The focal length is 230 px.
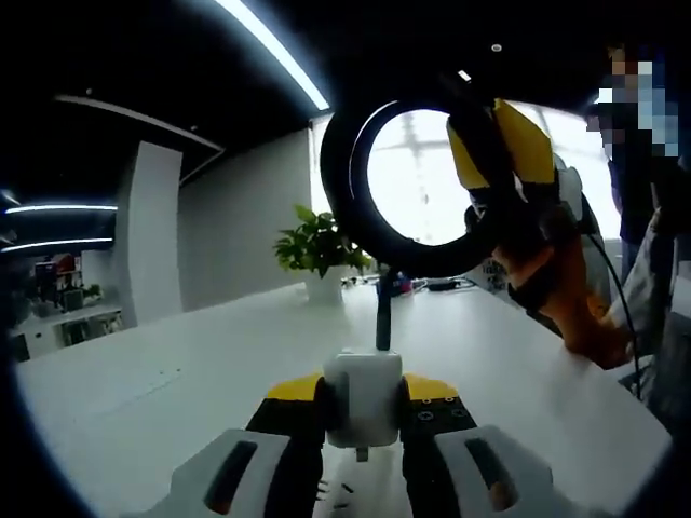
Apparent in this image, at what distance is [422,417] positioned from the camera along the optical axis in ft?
0.228

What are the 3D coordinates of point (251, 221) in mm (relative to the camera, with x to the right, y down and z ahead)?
(-1270, -616, 2506)

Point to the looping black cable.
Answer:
(356, 221)

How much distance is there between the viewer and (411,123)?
6.809ft

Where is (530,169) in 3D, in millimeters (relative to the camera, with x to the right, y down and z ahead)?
(81, -48, 75)

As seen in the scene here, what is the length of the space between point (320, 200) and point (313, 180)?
0.244 meters

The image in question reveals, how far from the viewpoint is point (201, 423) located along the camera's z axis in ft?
0.513

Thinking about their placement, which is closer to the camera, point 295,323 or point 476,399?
point 476,399

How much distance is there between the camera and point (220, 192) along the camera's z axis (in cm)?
257.9

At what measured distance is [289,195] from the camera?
2388mm

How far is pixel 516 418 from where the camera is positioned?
13.2 centimetres

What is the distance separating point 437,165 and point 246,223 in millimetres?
2282

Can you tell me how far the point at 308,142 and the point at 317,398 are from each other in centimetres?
276.4

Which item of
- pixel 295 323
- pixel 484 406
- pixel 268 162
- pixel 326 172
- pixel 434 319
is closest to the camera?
pixel 326 172

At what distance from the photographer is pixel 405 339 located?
380 millimetres

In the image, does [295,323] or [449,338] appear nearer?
[449,338]

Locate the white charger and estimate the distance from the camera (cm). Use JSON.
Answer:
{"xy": [363, 395], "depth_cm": 9.0}

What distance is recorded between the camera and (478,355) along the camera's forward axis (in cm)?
27.0

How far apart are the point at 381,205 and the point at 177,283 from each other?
2474 mm
